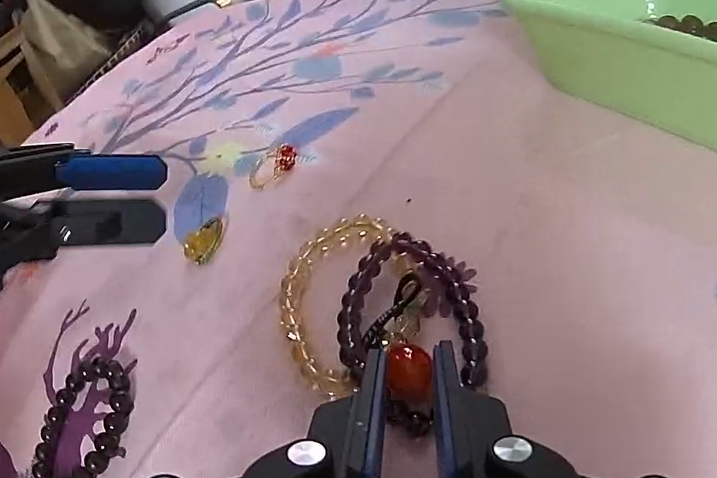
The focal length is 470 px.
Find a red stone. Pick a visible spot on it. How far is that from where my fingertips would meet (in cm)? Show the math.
Where the fingertips would meet: at (411, 377), depth ≈ 12.9 cm
Red stone: at (410, 369), depth ≈ 12.5 cm
Forward = object depth − fingertip depth = 12.5 − 12.9 = -0.4 cm
Right of the fingertips ≈ 0.0 cm
Down from the fingertips ≈ -0.3 cm
Total distance = √(forward² + right² + down²) = √((-0.4)² + 0.0² + (-0.3)²) = 0.5 cm
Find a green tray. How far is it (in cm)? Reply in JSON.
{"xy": [584, 12], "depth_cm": 16.2}
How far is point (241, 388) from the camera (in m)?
0.148
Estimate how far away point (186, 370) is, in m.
0.159
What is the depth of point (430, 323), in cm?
14.7
